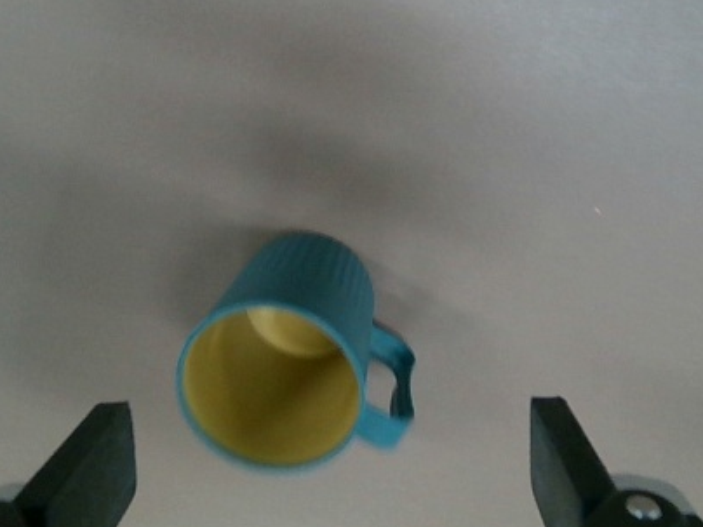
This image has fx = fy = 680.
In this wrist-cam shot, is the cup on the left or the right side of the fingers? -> left
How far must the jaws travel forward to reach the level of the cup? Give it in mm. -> 199 millimetres
